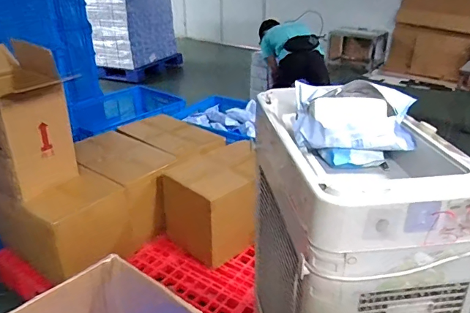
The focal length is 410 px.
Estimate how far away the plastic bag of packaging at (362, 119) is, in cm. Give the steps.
Opposite edges: (294, 139), (414, 140)
Real size ≈ 27.1 cm
Size in pixels = √((414 - 294)² + (140 - 139)²) = 120 px
Distance = focal length × real size / size in pixels = 410 × 27.1 / 120 = 92.6 cm
